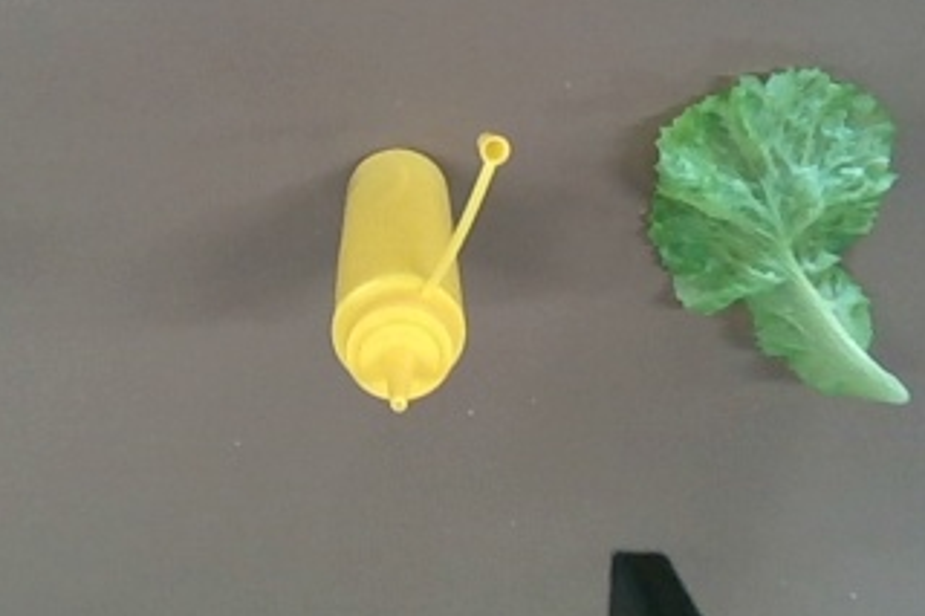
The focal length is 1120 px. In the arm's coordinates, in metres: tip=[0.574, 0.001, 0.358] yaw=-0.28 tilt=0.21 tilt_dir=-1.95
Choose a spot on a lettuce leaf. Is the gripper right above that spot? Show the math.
Lettuce leaf: pixel (779, 177)
Where the gripper would land: (347, 47)
Error right in the image ≈ 0.192 m
Error up in the image ≈ -0.057 m
Image right, in the arm's axes = (cos(yaw), sin(yaw)) = (cos(-0.28), sin(-0.28)) = (0.961, -0.276)
Image up, in the arm's axes = (-sin(yaw), cos(yaw)) = (0.276, 0.961)
Move = error right * image right + error up * image up = 0.192 * (0.961, -0.276) + (-0.057) * (0.276, 0.961) = (0.169, -0.108) m
New position = tip + move = (0.574, 0.001) + (0.169, -0.108) = (0.743, -0.107) m
Distance to move = sqrt(0.169^2 + (-0.108)^2) = 0.201 m
Lined up (within 0.02 m)? 0.201 >= 0.02, so no
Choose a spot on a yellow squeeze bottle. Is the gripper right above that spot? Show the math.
Yellow squeeze bottle: pixel (400, 322)
Where the gripper would land: (347, 47)
Error right in the image ≈ 0.020 m
Error up in the image ≈ -0.064 m
Image right, in the arm's axes = (cos(yaw), sin(yaw)) = (cos(-0.28), sin(-0.28)) = (0.961, -0.276)
Image up, in the arm's axes = (-sin(yaw), cos(yaw)) = (0.276, 0.961)
Move = error right * image right + error up * image up = 0.020 * (0.961, -0.276) + (-0.064) * (0.276, 0.961) = (0.002, -0.067) m
New position = tip + move = (0.574, 0.001) + (0.002, -0.067) = (0.576, -0.066) m
Distance to move = sqrt(0.002^2 + (-0.067)^2) = 0.067 m
Lined up (within 0.02 m)? 0.067 >= 0.02, so no
